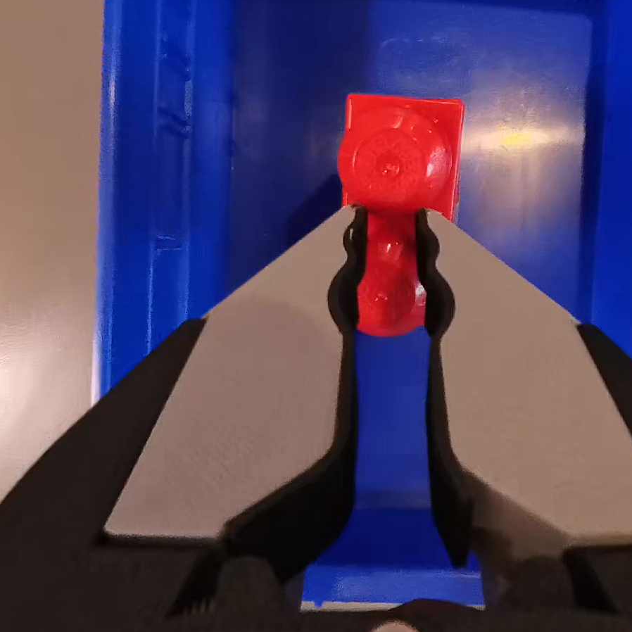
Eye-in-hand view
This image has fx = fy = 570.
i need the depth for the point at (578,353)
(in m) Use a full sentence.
In this image, the depth of the point at (578,353) is roughly 0.084 m.
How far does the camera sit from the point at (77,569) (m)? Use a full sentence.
The point at (77,569) appears at a camera distance of 0.067 m.
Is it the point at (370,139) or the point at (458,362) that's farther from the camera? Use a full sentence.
In this photo, of the point at (370,139) and the point at (458,362), the more distant one is the point at (370,139).
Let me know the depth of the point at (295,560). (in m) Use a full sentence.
The range from the camera to the point at (295,560) is 0.078 m.
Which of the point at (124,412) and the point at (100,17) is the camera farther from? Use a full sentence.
In terms of distance to the camera, between the point at (124,412) and the point at (100,17) the larger belongs to the point at (100,17).
